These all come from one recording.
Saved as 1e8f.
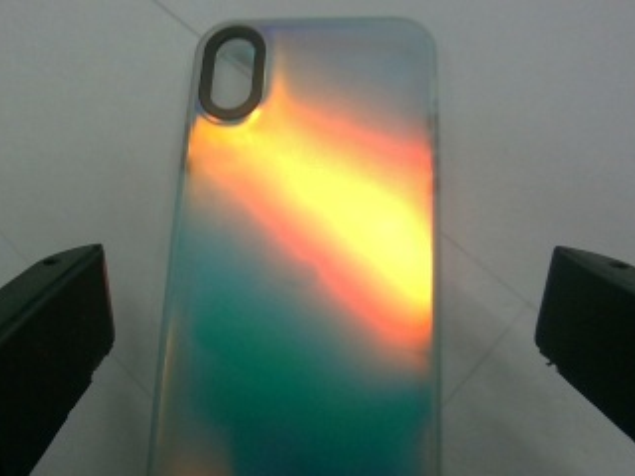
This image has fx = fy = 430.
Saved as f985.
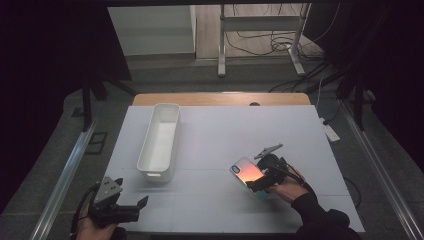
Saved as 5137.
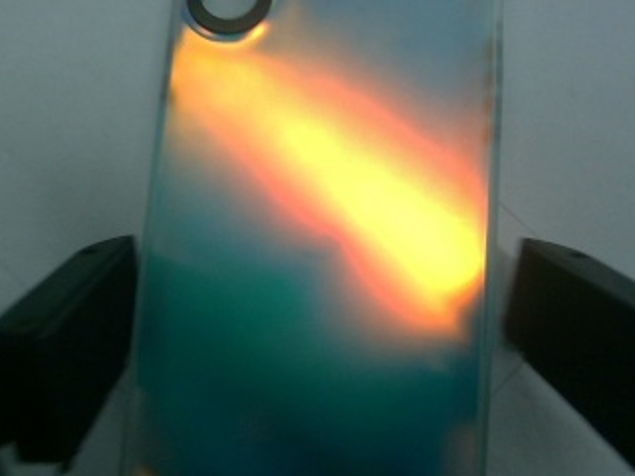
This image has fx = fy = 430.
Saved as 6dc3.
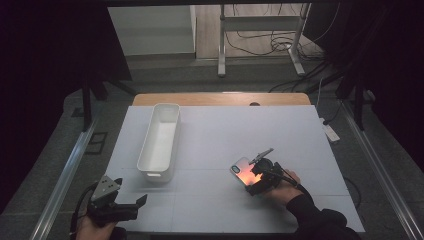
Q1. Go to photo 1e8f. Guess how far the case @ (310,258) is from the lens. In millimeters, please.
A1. 127 mm

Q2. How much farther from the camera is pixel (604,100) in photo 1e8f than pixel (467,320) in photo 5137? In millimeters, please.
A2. 49 mm

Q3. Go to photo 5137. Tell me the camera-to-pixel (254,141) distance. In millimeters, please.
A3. 90 mm

